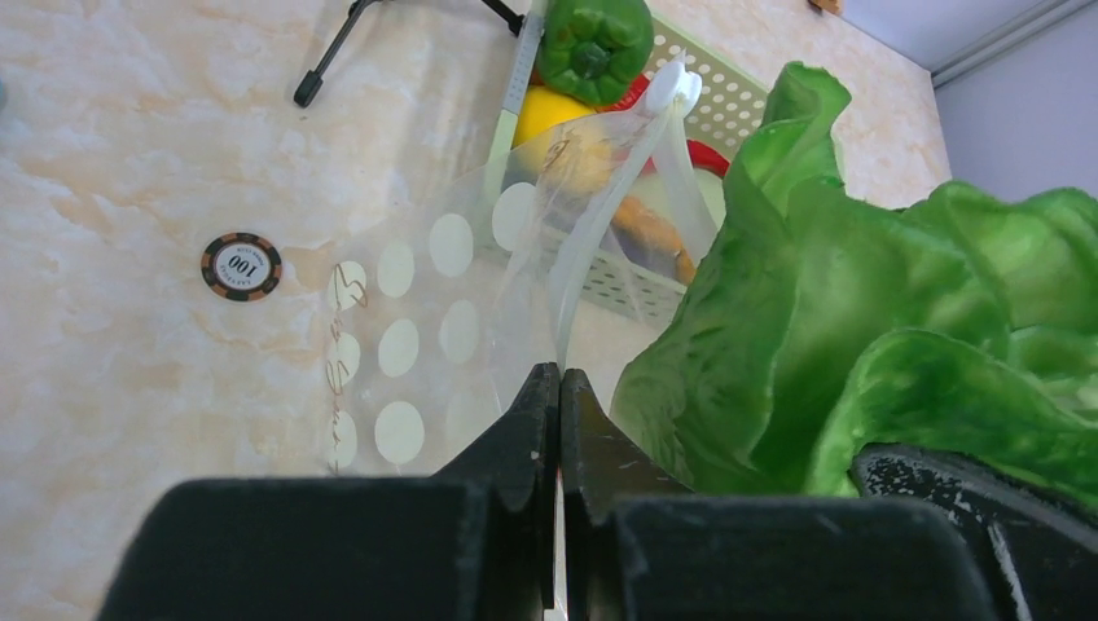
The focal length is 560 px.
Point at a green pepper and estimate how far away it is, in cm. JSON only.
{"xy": [596, 39], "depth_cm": 33.9}
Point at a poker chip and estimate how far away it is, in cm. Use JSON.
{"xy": [241, 261], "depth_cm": 31.0}
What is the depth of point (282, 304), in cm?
31.7
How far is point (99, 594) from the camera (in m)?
0.25
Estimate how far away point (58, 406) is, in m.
0.26
